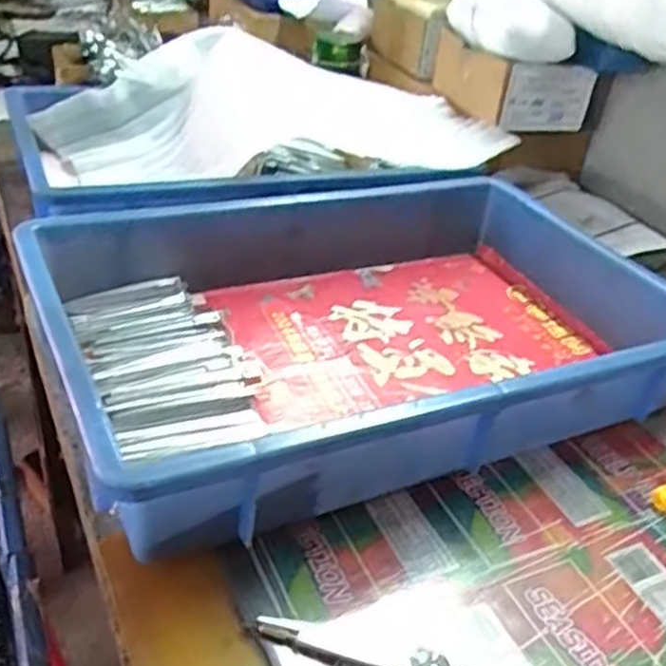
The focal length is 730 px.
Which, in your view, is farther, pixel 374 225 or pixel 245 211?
pixel 374 225

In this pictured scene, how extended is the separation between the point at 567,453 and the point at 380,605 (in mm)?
184

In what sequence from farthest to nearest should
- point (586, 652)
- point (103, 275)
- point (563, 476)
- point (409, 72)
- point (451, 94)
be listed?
point (409, 72) → point (451, 94) → point (103, 275) → point (563, 476) → point (586, 652)

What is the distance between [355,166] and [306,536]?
15.47 inches

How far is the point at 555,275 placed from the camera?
0.65 meters

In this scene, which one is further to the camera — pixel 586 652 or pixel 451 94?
pixel 451 94

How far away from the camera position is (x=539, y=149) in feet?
2.55

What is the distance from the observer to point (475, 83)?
0.79 m

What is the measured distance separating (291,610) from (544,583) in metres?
0.14

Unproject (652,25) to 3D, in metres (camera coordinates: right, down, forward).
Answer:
(0.269, -0.259, 0.612)

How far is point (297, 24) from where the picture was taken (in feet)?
3.52

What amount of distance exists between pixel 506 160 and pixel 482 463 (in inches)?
15.54

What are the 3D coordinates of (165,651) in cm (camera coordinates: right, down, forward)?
(-7.9, 15.1, 35.0)

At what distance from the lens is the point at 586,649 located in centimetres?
36.7

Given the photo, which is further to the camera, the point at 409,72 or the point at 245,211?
the point at 409,72

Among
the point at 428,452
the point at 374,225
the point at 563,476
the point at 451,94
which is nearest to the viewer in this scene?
the point at 428,452

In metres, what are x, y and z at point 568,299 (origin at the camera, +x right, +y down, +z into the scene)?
(0.208, -0.029, 0.642)

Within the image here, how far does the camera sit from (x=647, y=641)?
1.229ft

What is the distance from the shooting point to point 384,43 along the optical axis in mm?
954

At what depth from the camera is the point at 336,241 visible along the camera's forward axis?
0.65 m

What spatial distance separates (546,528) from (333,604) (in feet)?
0.47

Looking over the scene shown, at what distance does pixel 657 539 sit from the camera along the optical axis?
1.424 feet

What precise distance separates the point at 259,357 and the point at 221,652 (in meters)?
0.23
